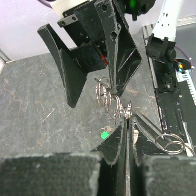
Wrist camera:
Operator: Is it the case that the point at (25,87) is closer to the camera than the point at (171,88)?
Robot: No
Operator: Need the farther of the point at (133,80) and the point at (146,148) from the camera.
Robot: point at (133,80)
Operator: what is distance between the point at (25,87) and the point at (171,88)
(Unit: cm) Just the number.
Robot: 60.6
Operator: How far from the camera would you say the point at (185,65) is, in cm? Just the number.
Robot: 59.7
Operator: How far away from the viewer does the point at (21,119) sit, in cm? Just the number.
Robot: 71.3
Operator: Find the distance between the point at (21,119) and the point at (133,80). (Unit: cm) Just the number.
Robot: 44.1
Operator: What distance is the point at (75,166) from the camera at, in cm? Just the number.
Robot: 3.4
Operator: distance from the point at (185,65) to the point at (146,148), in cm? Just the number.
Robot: 61.0
